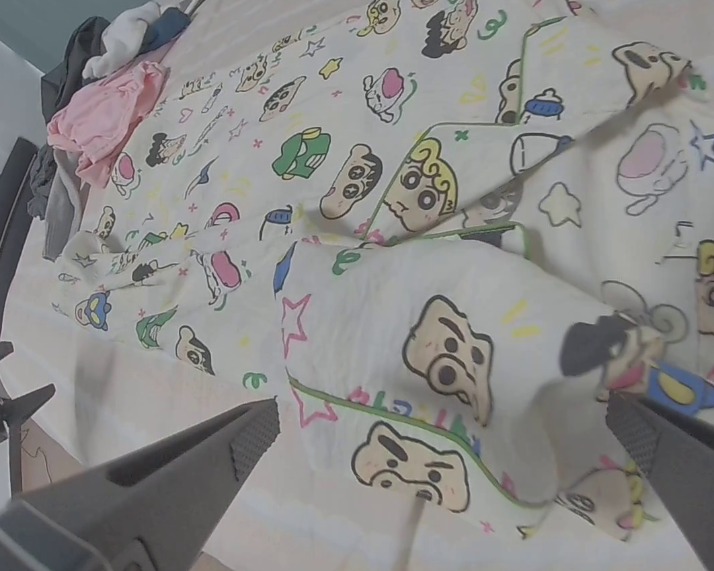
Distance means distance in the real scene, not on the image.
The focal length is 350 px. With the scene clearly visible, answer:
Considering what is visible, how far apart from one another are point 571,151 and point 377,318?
117mm

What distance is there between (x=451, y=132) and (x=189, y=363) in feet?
0.73

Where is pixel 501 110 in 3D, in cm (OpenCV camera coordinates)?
(7.3, -9.1, 15.6)

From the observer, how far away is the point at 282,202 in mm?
247

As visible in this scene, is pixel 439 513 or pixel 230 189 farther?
pixel 230 189

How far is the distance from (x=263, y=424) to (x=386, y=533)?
0.11 metres

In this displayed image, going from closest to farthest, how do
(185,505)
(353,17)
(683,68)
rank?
(185,505)
(683,68)
(353,17)

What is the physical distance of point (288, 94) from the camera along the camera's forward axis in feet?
0.93

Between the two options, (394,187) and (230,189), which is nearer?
(394,187)

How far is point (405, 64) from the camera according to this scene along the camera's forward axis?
21.2 centimetres

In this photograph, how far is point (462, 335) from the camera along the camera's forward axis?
0.12 m

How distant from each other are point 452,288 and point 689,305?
10.3 cm

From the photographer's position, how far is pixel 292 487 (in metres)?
0.19

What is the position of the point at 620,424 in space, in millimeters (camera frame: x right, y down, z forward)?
(71, 43, 79)

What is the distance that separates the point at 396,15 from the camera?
9.19 inches

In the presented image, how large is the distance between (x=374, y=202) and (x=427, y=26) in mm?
147

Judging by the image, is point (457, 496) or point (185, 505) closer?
point (185, 505)

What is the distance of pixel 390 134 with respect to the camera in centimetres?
20.7

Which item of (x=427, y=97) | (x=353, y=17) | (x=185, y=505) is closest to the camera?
(x=185, y=505)

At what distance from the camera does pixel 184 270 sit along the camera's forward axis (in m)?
0.26

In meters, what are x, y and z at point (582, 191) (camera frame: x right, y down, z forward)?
(0.100, -0.040, 0.130)

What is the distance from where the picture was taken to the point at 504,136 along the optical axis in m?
0.14

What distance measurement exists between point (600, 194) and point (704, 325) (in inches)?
2.98
